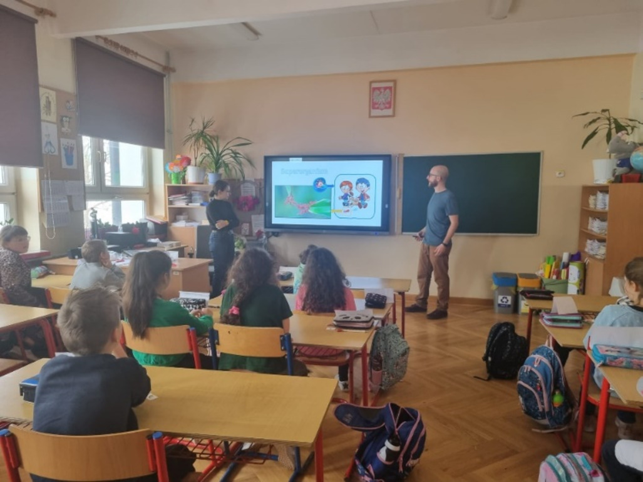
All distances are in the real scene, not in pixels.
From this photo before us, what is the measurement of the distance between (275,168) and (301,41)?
1595 mm

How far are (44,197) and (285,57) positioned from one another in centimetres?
323

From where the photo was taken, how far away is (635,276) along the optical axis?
6.86ft

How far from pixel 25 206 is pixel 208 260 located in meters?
1.77

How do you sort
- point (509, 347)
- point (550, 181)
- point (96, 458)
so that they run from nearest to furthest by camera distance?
point (96, 458) → point (509, 347) → point (550, 181)

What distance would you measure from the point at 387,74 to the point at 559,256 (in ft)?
9.64

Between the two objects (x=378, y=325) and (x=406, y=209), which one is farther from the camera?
(x=406, y=209)

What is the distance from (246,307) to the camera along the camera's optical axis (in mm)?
2299

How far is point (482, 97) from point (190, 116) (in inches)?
149

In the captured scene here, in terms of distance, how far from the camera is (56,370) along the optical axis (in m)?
1.31

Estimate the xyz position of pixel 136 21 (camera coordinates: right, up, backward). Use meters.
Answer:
(-1.70, 2.02, -4.16)

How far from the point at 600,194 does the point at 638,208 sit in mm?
492

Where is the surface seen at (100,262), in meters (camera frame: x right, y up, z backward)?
(-1.64, -0.16, -3.36)

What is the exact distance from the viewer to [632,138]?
481 cm

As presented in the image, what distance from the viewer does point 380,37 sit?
5.40m

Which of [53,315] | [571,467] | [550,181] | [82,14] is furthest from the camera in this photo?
[550,181]

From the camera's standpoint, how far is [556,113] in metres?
5.06

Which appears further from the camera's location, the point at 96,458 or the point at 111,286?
the point at 111,286

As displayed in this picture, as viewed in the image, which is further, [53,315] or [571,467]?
[53,315]

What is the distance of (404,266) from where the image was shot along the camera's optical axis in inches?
224

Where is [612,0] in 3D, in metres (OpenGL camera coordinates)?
(2.84, 2.35, -4.41)

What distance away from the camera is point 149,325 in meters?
2.13

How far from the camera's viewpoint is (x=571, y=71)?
4977 mm
